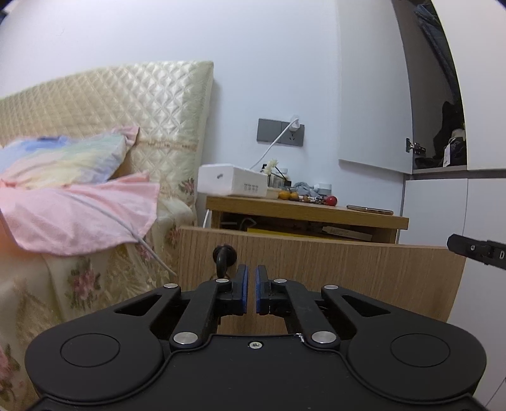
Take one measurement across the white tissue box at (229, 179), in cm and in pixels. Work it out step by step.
Physical span: about 15.2 cm
Endpoints: (197, 179), (267, 181)
Span in pixels = sqrt((267 - 197)^2 + (181 - 179)^2) = 70 px
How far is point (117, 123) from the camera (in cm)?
64.2
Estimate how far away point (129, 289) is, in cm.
24.9
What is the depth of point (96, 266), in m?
0.201
